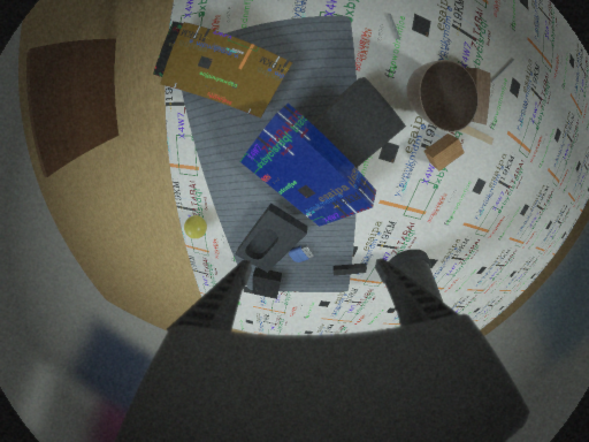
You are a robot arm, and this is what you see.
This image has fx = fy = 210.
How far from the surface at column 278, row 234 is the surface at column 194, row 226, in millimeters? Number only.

134

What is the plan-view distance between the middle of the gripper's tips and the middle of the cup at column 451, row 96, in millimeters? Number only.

169

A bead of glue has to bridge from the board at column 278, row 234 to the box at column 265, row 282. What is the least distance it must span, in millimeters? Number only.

15

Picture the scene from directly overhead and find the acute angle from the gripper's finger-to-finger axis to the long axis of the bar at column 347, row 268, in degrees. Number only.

11

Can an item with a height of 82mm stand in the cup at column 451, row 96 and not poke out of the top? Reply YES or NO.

NO.

